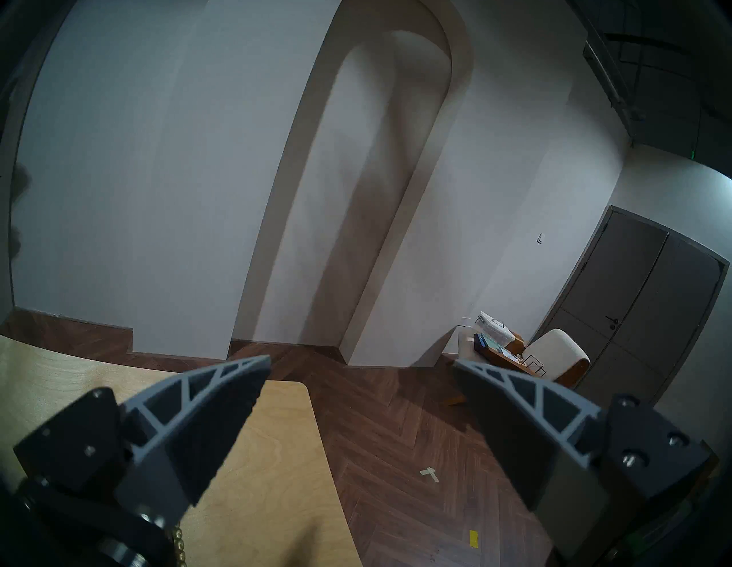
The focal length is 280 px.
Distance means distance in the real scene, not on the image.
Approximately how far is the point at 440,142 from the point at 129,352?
77.92 inches

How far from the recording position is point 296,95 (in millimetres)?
1088

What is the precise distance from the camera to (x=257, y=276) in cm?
156.3

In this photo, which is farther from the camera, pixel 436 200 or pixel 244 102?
pixel 436 200

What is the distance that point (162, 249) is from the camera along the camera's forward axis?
1152 millimetres

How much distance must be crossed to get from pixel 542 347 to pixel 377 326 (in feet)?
3.978

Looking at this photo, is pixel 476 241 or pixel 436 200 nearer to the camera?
pixel 436 200

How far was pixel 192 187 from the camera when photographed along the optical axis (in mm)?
1095

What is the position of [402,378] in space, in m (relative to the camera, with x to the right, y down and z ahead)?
(0.292, 0.689, 1.976)

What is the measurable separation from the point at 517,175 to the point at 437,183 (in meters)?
0.655

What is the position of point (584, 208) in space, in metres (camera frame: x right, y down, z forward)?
(2.235, -0.751, 2.510)

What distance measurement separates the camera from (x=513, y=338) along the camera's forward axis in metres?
2.000

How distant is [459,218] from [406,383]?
3.845 feet

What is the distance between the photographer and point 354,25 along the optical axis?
118.0 centimetres

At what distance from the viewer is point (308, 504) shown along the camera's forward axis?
0.336 metres

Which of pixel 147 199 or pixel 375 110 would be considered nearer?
pixel 147 199

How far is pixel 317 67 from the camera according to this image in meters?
1.218
